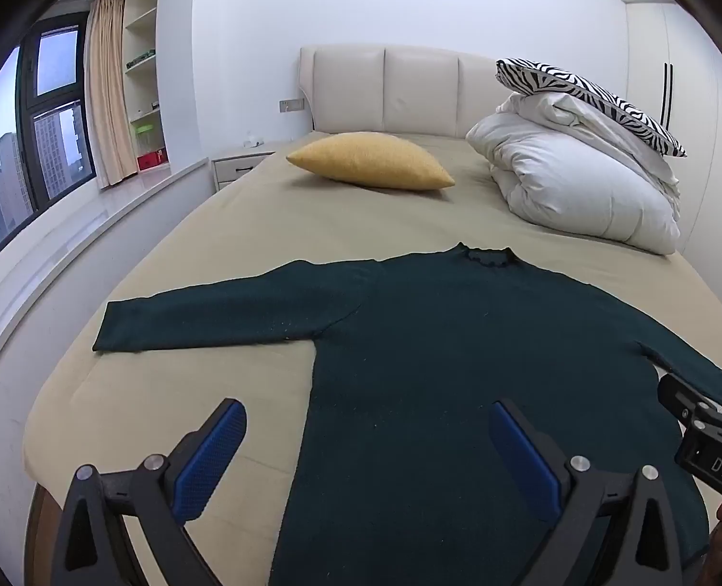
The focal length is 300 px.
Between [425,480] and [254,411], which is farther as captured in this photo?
[254,411]

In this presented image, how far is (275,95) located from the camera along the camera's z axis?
5.592 ft

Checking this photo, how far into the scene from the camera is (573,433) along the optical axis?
0.705 feet

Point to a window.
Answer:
(44, 126)

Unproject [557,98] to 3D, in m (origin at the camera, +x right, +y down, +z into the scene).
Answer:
(0.457, -0.473, 0.465)

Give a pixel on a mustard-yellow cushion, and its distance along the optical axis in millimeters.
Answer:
[372,159], 670 millimeters

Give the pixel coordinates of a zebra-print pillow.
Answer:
(594, 100)

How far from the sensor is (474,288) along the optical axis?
389 millimetres

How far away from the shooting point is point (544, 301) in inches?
14.59

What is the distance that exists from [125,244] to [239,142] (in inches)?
47.57

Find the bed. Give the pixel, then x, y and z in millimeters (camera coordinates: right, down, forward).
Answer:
(250,221), at (-231, -152, 579)

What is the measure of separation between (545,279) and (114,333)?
0.667 metres

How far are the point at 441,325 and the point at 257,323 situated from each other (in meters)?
0.216

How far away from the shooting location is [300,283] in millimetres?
382

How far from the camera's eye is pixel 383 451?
0.735 feet

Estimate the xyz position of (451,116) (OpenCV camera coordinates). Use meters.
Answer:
(0.523, -1.055, 1.464)

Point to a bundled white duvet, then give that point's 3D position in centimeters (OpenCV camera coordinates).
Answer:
[571,184], at (46.2, -25.0, 49.9)

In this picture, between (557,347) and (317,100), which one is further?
(317,100)

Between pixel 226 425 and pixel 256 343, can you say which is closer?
pixel 226 425

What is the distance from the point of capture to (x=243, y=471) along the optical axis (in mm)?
203

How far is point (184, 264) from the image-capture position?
454 mm

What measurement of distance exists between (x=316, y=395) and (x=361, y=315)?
4.51 inches
